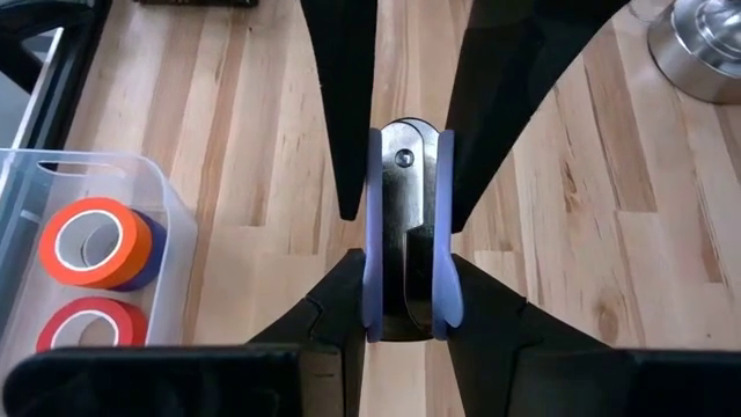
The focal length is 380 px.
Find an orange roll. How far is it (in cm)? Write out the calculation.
Pixel: (96, 235)
Edge pixels: (89, 287), (101, 198)
Span in pixels = sqrt((101 - 89)^2 + (287 - 198)^2) = 90 px
Actual span ≈ 6.3 cm
Distance = focal length * actual span / span in pixels = 380 * 6.3 / 90 = 26.6 cm
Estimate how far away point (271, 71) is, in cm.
37.5
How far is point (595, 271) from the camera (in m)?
0.329
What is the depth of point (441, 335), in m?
0.094
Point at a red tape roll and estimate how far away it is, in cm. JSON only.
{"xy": [88, 308], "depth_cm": 26.1}
